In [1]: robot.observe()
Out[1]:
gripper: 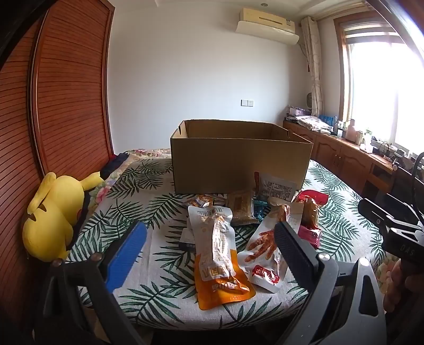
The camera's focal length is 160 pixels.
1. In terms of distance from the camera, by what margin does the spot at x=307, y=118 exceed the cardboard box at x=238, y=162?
Approx. 134.7 centimeters
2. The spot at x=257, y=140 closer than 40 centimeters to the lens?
Yep
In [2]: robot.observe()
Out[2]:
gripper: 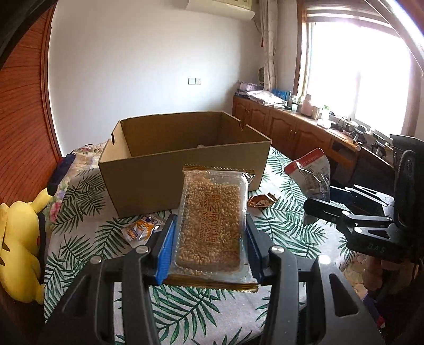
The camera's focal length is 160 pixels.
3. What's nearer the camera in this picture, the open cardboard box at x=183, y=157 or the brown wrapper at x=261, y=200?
The open cardboard box
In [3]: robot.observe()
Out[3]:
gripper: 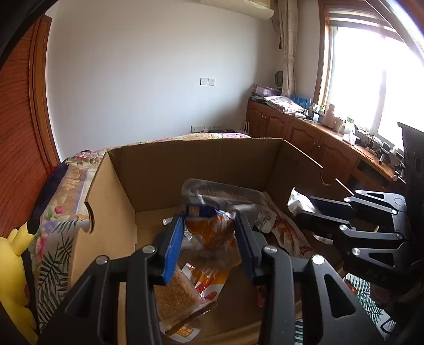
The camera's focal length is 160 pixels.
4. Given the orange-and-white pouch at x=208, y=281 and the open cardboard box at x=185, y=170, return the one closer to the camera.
The orange-and-white pouch
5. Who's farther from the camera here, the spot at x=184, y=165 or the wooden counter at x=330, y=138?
The wooden counter at x=330, y=138
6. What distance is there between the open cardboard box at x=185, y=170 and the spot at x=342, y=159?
Approx. 126.7 centimeters
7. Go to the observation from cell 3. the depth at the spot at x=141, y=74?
Approx. 134.1 centimeters
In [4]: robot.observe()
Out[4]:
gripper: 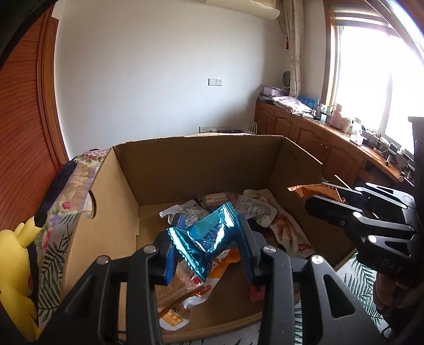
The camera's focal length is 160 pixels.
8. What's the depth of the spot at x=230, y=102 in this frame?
Approx. 187.8 centimeters
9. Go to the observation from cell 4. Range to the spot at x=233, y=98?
Approx. 184.8 centimeters
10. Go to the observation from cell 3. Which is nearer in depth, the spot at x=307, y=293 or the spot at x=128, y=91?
The spot at x=307, y=293
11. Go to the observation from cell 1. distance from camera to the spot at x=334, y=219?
Approx. 26.1 centimeters
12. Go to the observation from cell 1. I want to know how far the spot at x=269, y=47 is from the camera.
Approx. 162.5 centimeters
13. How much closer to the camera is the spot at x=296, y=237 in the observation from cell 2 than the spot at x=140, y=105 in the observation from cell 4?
130.0 centimeters
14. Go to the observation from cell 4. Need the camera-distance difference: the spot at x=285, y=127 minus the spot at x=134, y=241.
Approx. 135.2 centimeters
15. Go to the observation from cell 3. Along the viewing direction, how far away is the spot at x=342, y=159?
Approx. 94.8 centimeters
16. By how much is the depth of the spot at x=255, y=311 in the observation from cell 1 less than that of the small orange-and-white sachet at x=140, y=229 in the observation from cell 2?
10.3 centimeters
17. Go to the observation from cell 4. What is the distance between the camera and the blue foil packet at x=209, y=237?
Approx. 9.9 centimeters
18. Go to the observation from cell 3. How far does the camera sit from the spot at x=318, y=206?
Approx. 13.8 centimeters
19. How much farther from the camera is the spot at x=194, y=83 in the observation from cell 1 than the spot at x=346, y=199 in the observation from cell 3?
169.2 centimeters
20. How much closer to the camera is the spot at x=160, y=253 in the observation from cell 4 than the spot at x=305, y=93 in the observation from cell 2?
148.4 centimeters
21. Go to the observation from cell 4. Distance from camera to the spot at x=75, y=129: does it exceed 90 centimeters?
Yep
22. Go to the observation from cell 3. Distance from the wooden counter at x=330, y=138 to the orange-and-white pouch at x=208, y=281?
Approx. 135.2 centimeters
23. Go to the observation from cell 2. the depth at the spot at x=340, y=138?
Approx. 93.8 centimeters
